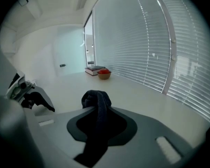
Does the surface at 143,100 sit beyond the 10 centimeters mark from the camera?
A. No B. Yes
B.
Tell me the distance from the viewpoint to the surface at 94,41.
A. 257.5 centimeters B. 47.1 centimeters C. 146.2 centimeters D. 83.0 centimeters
D.
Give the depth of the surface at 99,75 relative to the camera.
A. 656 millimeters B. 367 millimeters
B.
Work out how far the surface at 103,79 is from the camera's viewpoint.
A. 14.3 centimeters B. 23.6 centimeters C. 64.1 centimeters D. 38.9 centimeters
D.
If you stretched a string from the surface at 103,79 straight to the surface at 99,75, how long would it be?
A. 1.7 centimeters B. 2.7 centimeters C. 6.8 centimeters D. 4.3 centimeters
D.
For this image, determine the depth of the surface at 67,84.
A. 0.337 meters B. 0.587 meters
A.
